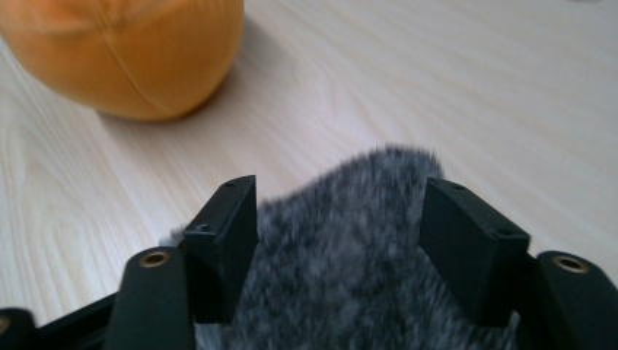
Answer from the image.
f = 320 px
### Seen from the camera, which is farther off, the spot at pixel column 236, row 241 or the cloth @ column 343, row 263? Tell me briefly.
I think the cloth @ column 343, row 263.

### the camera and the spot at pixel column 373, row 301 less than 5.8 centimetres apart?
no

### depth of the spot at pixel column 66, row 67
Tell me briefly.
It's about 15.7 centimetres away.

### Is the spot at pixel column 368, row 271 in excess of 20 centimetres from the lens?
no

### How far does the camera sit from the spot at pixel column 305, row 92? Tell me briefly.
Depth: 22.9 centimetres.

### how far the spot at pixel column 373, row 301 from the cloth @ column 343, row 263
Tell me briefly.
About 2.2 centimetres.

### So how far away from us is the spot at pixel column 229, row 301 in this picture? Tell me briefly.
7.3 centimetres, roughly.

